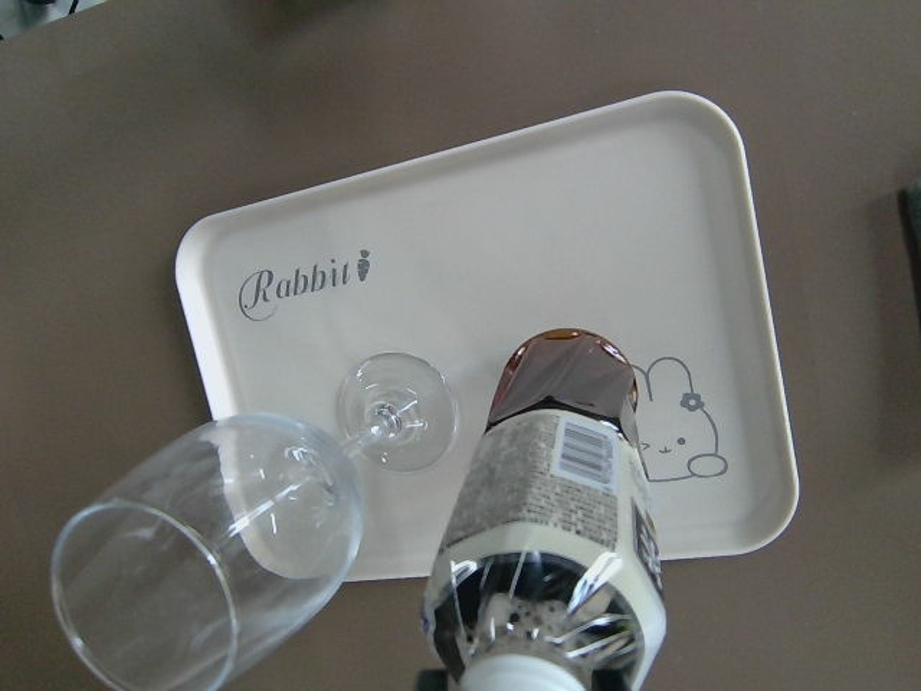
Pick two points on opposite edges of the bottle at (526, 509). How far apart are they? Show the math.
Physical size ~ 5.0 cm
Endpoints: (452, 509), (652, 509)
Size in pixels = 652 - 452 = 200 px
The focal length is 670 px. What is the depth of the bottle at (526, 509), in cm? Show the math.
Distance = focal length * physical size / size in pixels = 670 * 5.0 / 200 = 16.8 cm
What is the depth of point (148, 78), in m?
0.379
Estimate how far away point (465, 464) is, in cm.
36.4
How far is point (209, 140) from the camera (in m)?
0.375
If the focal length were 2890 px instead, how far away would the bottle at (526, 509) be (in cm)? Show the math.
Distance = focal length * physical size / size in pixels = 2890 * 5.0 / 200 = 72.2 cm
